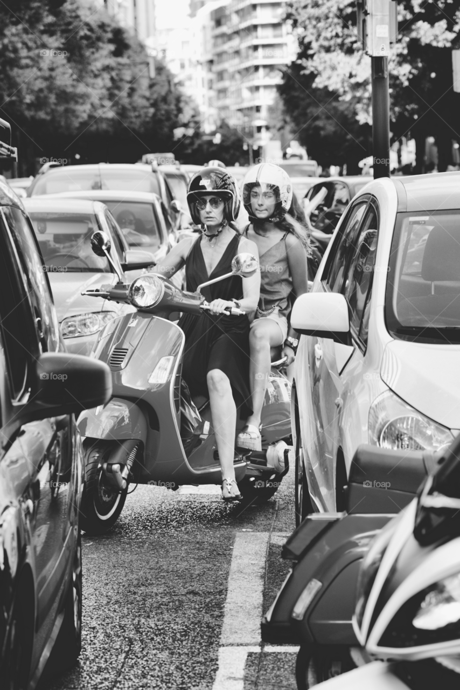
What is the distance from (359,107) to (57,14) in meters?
13.5

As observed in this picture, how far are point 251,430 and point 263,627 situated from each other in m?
3.70

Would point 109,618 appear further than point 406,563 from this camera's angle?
Yes

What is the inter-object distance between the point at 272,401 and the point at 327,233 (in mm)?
9251

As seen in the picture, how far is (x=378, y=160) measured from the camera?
11.1 meters

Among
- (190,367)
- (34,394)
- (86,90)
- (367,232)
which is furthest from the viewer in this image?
(86,90)

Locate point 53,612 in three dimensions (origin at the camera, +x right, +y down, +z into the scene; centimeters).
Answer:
(-54, 81, 328)

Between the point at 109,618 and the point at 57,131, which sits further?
the point at 57,131

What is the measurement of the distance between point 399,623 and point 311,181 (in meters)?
21.4

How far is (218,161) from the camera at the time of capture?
1062cm

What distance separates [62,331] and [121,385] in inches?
107

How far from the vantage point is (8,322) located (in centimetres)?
319

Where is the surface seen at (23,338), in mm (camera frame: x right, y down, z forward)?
(-630, -19, 3303)

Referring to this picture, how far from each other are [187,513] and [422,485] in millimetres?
4305

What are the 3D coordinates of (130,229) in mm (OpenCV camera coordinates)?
(-1159, -1340, 12531)

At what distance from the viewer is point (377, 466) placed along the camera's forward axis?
7.83ft

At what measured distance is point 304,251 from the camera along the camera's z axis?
6.54 m

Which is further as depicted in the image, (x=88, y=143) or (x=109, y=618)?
(x=88, y=143)

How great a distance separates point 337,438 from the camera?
13.0 feet

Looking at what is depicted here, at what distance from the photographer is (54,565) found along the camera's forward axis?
325 centimetres

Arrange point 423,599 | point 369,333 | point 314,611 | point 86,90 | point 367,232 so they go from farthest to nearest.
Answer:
point 86,90 → point 367,232 → point 369,333 → point 314,611 → point 423,599

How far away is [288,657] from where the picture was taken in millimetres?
3969

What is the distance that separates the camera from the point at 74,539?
3631 millimetres
